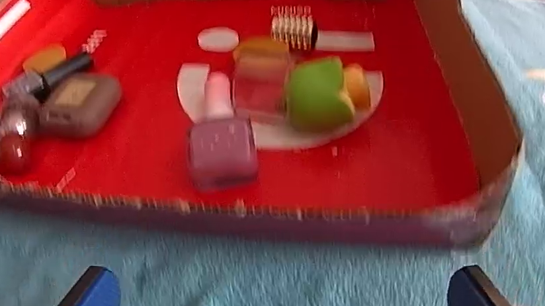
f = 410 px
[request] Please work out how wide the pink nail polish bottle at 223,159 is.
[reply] Approximately 3.2 centimeters.
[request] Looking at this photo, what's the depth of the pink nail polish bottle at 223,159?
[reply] Close to 19.3 centimeters.
